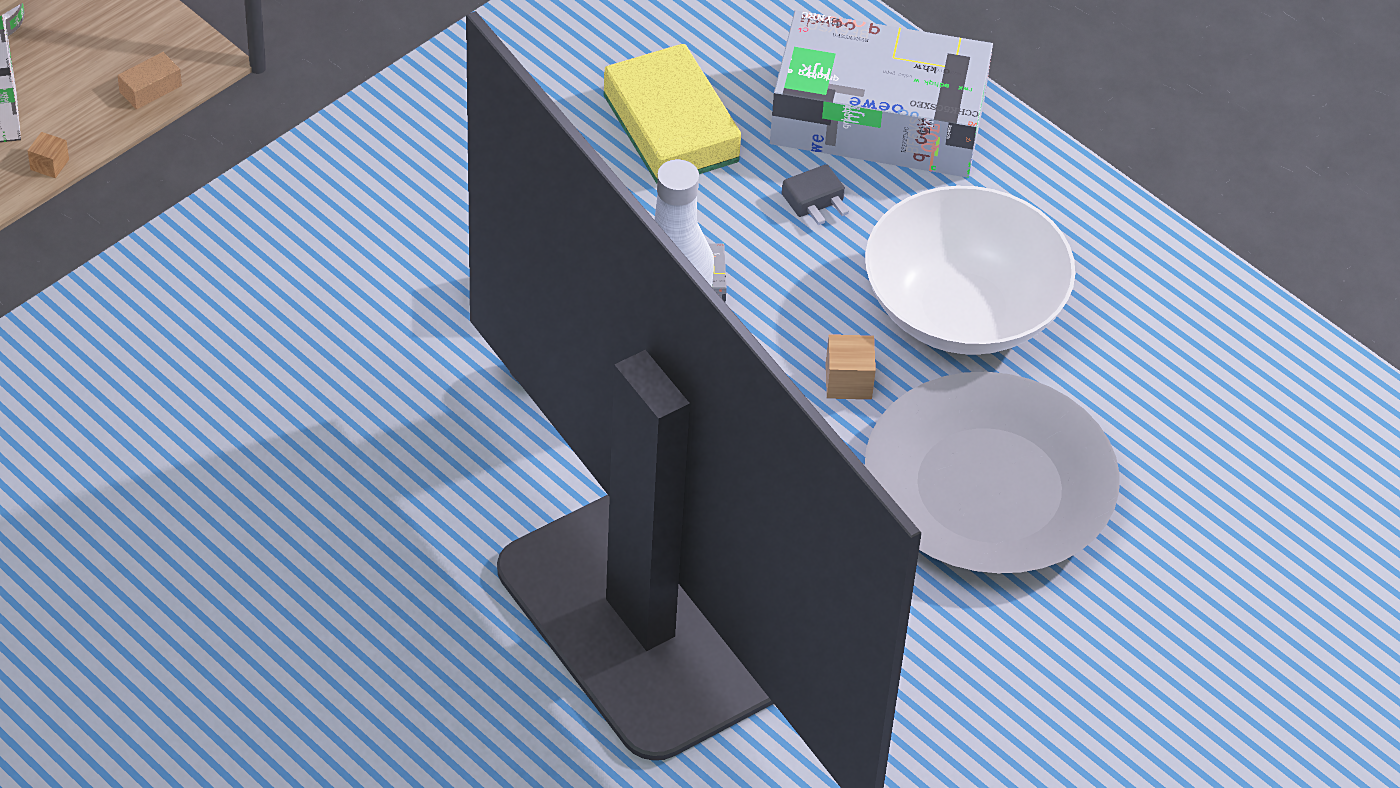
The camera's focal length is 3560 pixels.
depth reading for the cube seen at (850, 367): 2.73 metres
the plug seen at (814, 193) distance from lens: 2.87 metres
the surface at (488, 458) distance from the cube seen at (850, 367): 0.29 metres
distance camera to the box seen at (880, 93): 2.88 metres
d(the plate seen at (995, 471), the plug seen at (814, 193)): 0.30 metres
